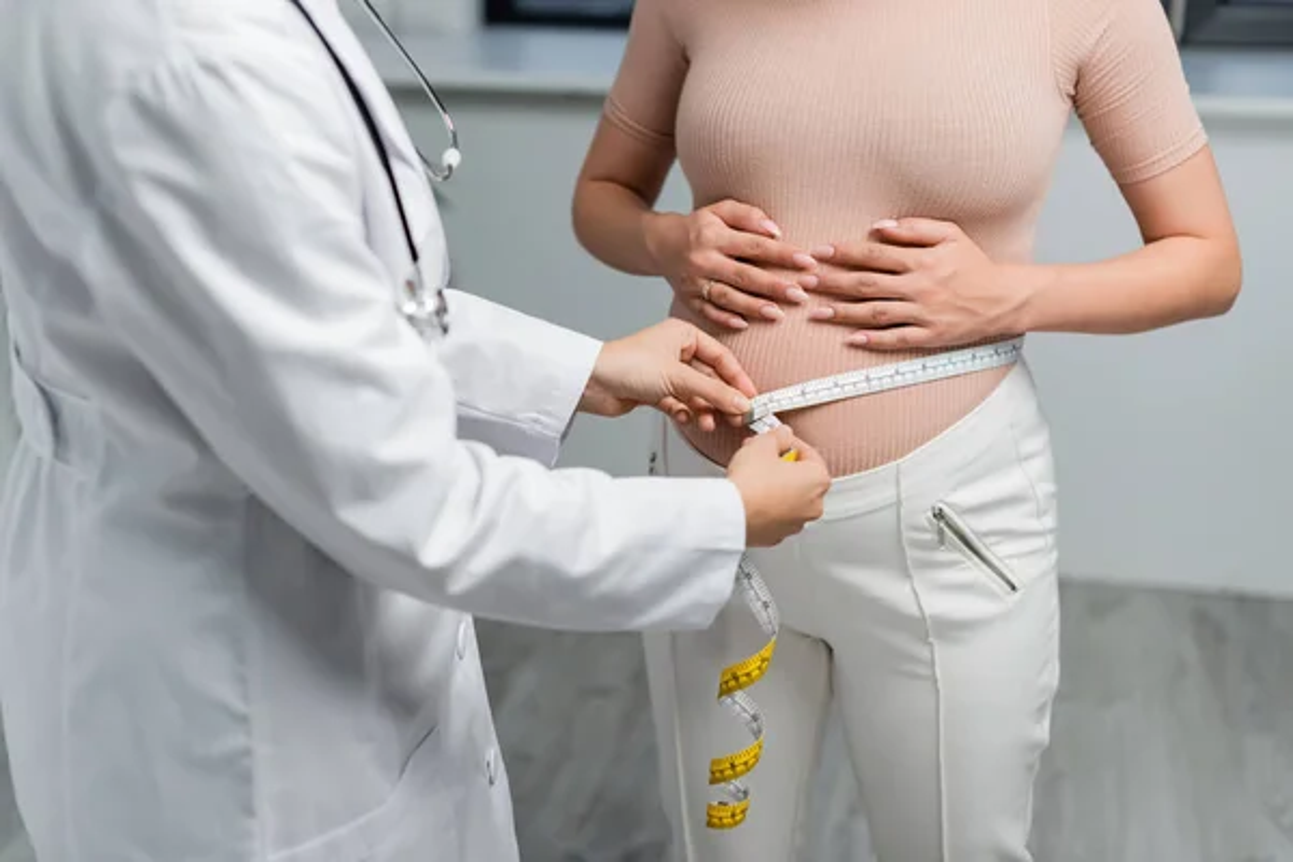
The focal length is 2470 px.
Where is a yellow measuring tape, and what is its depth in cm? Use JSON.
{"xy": [757, 589], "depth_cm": 183.0}
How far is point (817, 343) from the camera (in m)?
1.856
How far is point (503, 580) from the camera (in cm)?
148.7
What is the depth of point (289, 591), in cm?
154.4
